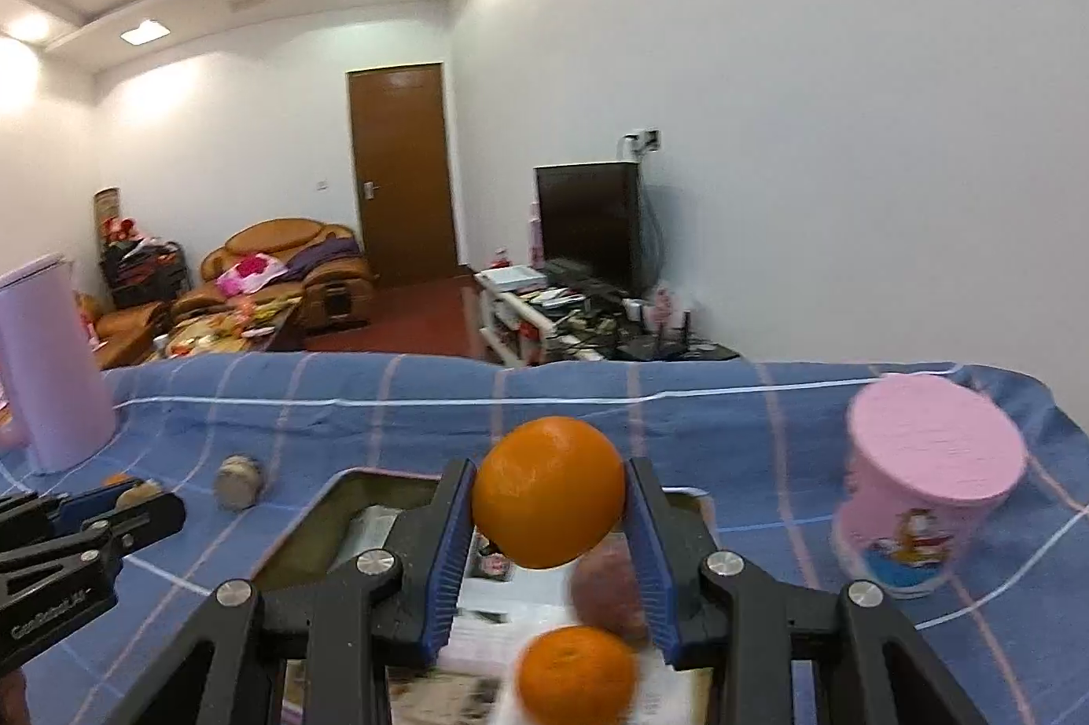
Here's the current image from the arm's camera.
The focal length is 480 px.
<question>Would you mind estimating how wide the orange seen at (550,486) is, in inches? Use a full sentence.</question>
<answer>A gripper closing on the orange seen at (550,486) needs an opening of about 1.5 inches.</answer>
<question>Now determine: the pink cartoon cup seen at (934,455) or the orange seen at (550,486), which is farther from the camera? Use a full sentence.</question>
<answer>In this photo, of the pink cartoon cup seen at (934,455) and the orange seen at (550,486), the more distant one is the pink cartoon cup.</answer>
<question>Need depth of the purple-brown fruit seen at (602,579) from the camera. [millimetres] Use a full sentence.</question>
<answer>The purple-brown fruit seen at (602,579) sits 180 millimetres from the camera.</answer>
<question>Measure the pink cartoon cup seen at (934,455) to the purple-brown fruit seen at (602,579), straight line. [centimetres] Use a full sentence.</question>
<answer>The distance from the pink cartoon cup seen at (934,455) to the purple-brown fruit seen at (602,579) is 16.0 centimetres.</answer>
